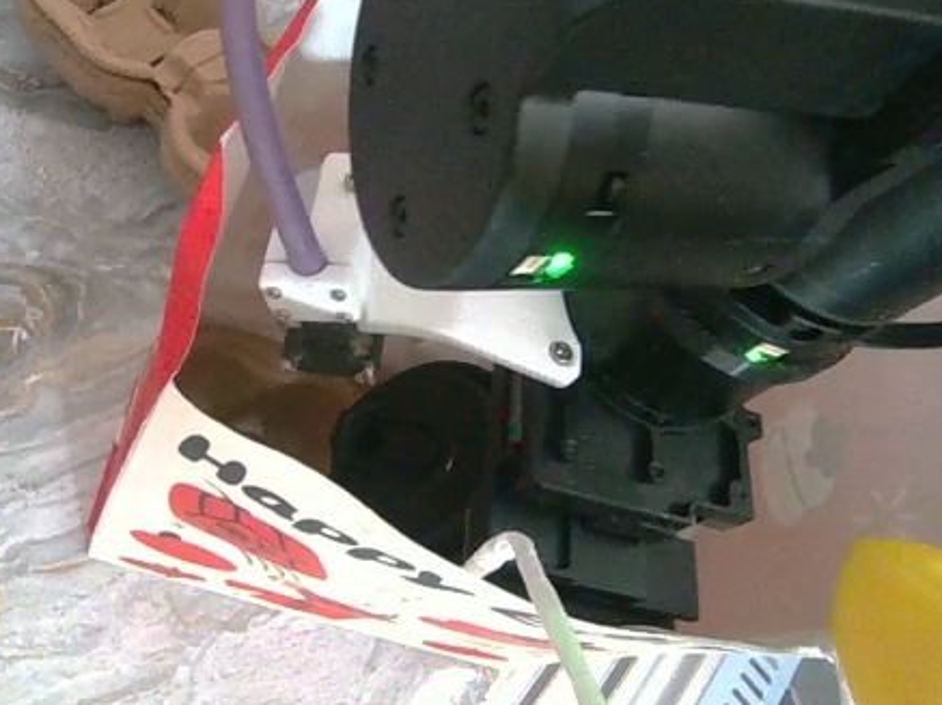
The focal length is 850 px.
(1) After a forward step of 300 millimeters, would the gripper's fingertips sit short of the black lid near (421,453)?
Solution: no
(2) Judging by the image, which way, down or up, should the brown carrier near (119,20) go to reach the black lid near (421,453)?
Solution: down
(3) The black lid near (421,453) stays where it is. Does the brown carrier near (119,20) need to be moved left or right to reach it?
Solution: right
